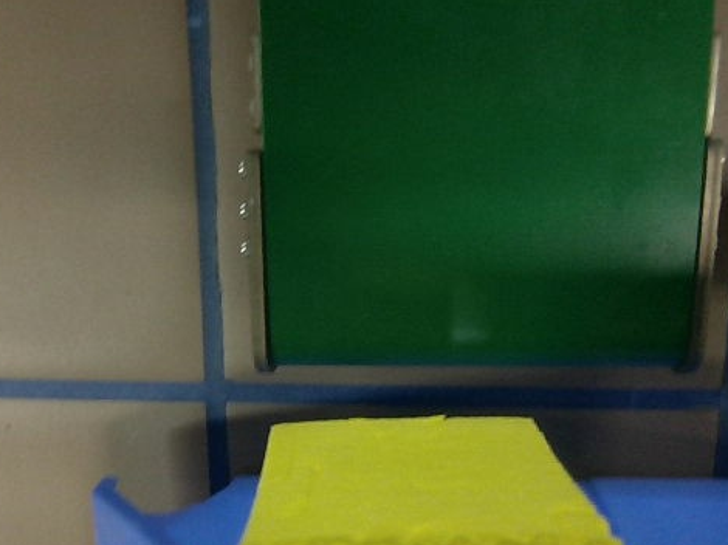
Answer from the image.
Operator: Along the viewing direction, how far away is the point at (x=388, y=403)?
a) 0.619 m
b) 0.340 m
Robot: b
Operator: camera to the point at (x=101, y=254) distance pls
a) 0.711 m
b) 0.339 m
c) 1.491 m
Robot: b
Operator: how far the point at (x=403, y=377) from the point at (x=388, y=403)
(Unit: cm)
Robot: 1.5 cm
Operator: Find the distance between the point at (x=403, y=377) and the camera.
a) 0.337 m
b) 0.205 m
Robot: a
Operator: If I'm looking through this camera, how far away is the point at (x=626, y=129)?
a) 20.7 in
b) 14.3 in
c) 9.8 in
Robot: c
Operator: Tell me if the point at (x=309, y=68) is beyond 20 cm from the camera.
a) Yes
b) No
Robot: a
